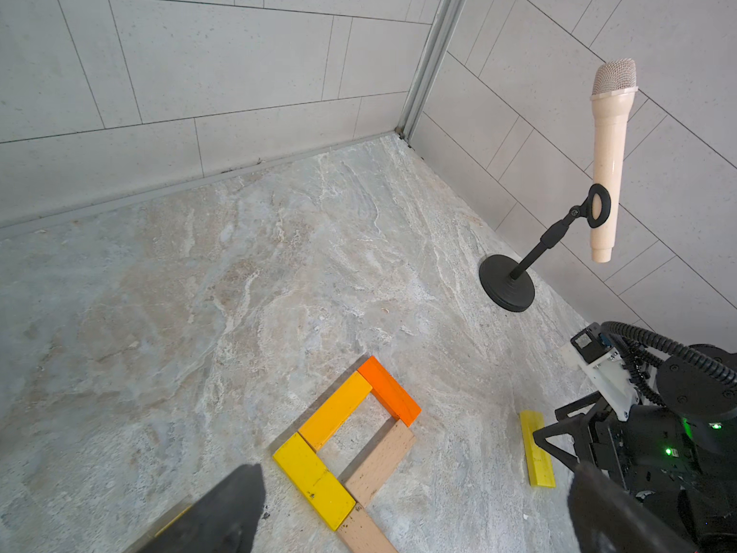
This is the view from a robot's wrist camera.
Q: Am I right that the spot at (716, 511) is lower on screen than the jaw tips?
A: Yes.
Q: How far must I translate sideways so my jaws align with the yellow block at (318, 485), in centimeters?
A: It comes to 9.4 cm to the left.
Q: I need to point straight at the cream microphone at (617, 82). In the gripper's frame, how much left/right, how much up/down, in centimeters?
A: It's 23.0 cm to the right and 12.0 cm up in the gripper's frame.
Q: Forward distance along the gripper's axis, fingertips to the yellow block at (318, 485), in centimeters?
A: 13.9 cm more.
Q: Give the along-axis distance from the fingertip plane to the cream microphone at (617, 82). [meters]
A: 0.366 m along the approach axis.
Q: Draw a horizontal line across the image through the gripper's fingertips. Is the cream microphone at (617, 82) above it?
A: Yes.
